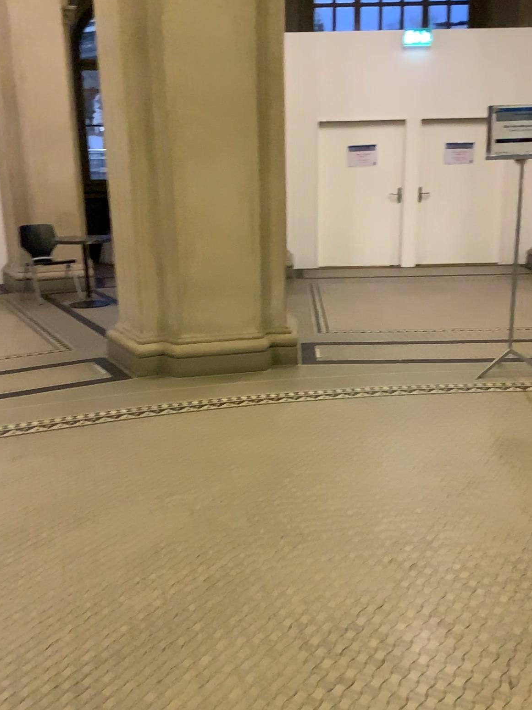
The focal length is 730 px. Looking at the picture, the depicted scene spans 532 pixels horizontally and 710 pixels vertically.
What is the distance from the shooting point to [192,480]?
3389 millimetres

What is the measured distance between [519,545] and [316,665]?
3.39ft

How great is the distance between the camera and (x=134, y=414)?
4295 millimetres

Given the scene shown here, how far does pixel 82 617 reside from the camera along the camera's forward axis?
2.33 metres

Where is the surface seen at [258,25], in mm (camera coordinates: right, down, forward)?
(-50, -2129, 4776)

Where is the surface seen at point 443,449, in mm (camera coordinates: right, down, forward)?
(902, 477, 3676)

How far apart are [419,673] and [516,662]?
284mm

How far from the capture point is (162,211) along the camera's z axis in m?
4.93

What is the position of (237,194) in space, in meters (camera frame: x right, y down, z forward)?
(-0.19, -1.09, 5.01)

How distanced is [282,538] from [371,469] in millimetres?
781

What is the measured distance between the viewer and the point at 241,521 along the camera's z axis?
2975 mm

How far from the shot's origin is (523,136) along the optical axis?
4783mm

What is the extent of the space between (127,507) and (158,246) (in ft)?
7.63

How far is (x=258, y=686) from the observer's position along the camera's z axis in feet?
6.58

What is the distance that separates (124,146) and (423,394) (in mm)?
2554

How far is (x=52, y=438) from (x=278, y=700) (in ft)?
7.79

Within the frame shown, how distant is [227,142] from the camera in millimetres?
4905

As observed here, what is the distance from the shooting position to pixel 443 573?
254cm
